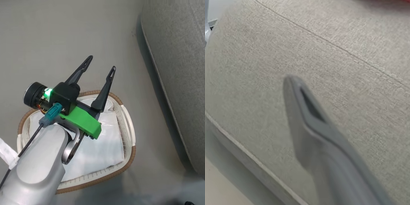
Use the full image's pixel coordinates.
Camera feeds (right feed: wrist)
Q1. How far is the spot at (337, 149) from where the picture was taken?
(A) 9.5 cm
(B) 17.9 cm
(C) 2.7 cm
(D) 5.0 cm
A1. A

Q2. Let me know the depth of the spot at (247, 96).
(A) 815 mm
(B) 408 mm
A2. B

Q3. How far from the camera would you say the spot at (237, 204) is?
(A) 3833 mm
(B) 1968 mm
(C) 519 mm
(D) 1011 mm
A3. C

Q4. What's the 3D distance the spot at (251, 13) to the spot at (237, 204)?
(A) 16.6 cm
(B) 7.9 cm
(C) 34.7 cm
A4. C

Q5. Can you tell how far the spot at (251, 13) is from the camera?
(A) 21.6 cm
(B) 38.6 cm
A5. B

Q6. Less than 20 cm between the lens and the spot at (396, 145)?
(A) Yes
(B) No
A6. B

